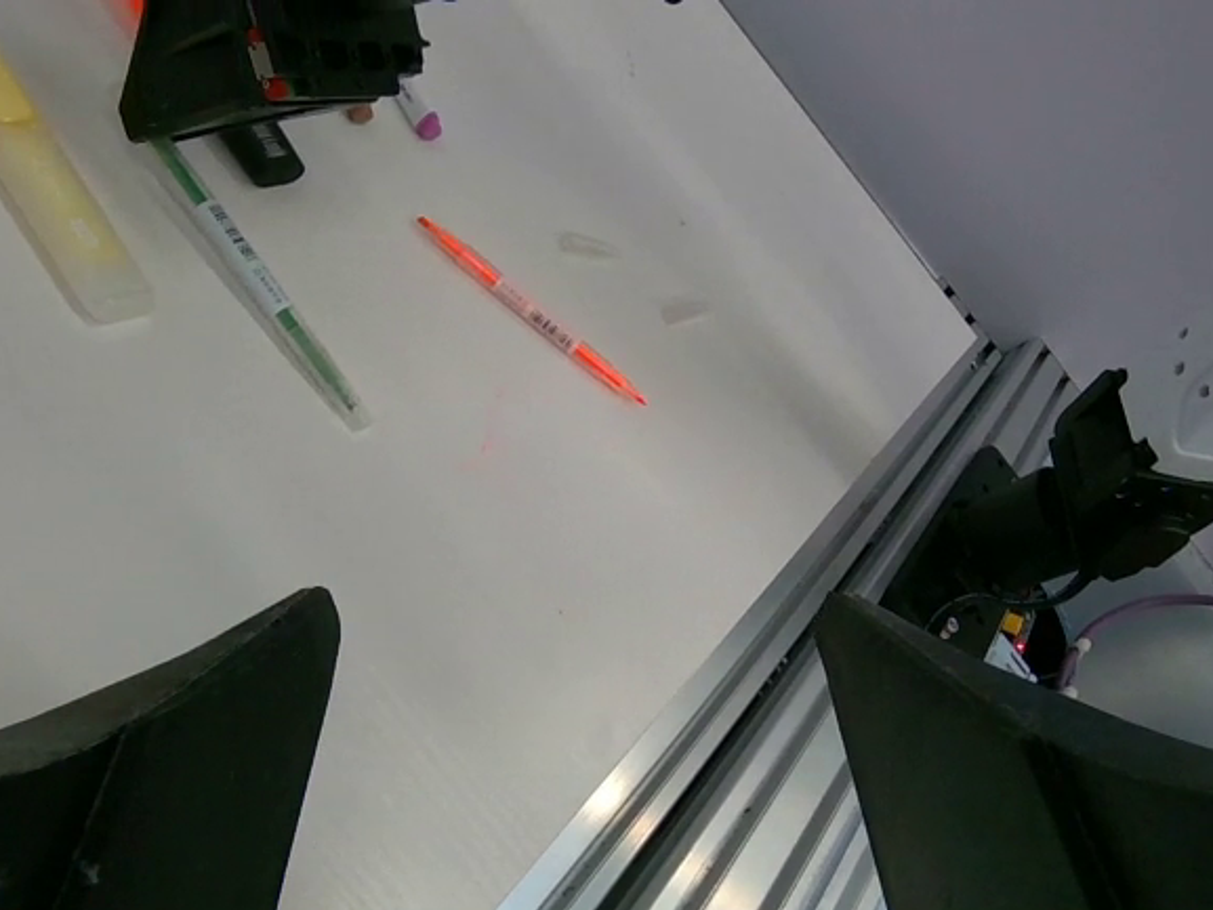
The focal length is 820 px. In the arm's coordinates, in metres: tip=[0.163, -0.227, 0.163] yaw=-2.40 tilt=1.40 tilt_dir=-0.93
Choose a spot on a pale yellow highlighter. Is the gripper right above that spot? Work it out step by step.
Pale yellow highlighter: at (49, 198)
Going straight down, the gripper lands at: (337, 768)
Gap right in the picture ≈ -0.133 m
Gap up in the picture ≈ 0.173 m
Picture right, in the arm's axes = (cos(yaw), sin(yaw)) = (cos(-2.40), sin(-2.40)) = (-0.737, -0.675)
Picture up, in the arm's axes = (-sin(yaw), cos(yaw)) = (0.675, -0.737)
Move = gap right × picture right + gap up × picture up = -0.133 × (-0.737, -0.675) + 0.173 × (0.675, -0.737) = (0.215, -0.038) m
New position = tip + move = (0.163, -0.227) + (0.215, -0.038) = (0.378, -0.265) m
Length of the move = √(0.215² + (-0.038)²) = 0.218 m
Lined up (within 0.02 m)? 0.218 ≥ 0.02, so no
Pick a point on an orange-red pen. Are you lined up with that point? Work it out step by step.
Orange-red pen: at (450, 242)
Going straight down, the gripper lands at: (337, 768)
Gap right in the picture ≈ 0.012 m
Gap up in the picture ≈ 0.238 m
Picture right, in the arm's axes = (cos(yaw), sin(yaw)) = (cos(-2.40), sin(-2.40)) = (-0.737, -0.675)
Picture up, in the arm's axes = (-sin(yaw), cos(yaw)) = (0.675, -0.737)
Move = gap right × picture right + gap up × picture up = 0.012 × (-0.737, -0.675) + 0.238 × (0.675, -0.737) = (0.152, -0.184) m
New position = tip + move = (0.163, -0.227) + (0.152, -0.184) = (0.315, -0.411) m
Length of the move = √(0.152² + (-0.184)²) = 0.239 m
Lined up (within 0.02 m)? 0.239 ≥ 0.02, so no
